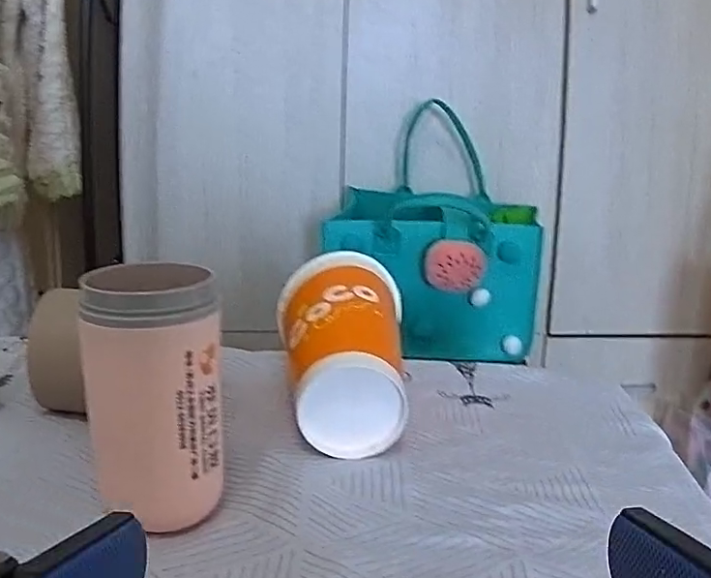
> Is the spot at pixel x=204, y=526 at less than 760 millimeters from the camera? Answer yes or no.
yes
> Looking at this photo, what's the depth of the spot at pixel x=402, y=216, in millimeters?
1026 millimeters
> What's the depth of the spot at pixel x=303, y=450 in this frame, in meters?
0.389 meters
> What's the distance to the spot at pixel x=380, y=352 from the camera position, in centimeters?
38.7 centimeters
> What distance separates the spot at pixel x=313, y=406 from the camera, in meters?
0.375 meters
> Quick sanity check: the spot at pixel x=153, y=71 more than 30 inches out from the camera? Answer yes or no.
yes
